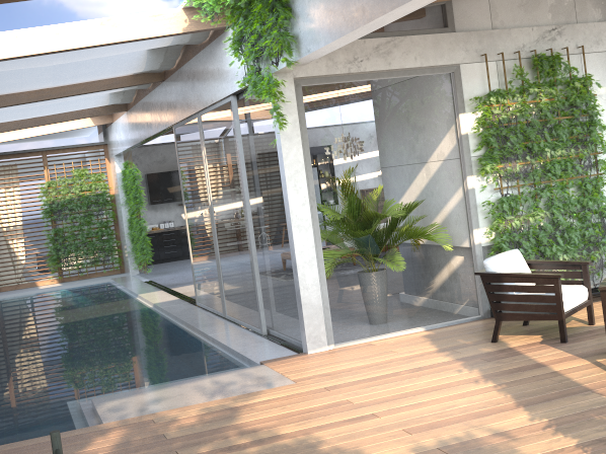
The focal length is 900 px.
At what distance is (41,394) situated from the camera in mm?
8905

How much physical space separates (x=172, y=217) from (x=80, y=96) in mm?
9196

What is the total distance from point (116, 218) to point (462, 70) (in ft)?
44.6

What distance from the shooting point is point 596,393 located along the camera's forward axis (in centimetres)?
602

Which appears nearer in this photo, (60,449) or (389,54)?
(60,449)

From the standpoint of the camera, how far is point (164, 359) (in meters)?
9.92

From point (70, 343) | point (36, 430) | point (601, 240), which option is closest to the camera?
point (36, 430)

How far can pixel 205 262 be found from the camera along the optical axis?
12689mm

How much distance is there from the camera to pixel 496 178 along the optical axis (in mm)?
9196

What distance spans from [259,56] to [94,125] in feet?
40.0

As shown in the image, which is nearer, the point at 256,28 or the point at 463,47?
the point at 256,28

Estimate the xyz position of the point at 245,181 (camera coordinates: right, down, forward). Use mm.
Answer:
(-641, -508, 10108)

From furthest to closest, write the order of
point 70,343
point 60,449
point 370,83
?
point 70,343
point 370,83
point 60,449

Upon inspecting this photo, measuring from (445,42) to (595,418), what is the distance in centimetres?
475

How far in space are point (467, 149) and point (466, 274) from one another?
50.8 inches

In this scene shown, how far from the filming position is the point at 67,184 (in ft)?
68.7

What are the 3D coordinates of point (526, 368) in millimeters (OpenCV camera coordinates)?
(1741, 1100, 6972)

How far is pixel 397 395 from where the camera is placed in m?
6.68

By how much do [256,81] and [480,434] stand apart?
4.27 metres

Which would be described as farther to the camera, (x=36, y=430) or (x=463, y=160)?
(x=463, y=160)

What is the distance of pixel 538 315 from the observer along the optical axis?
7.78 m

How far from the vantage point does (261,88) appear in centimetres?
829

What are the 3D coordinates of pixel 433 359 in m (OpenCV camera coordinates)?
(1.12, 1.14, 7.73)
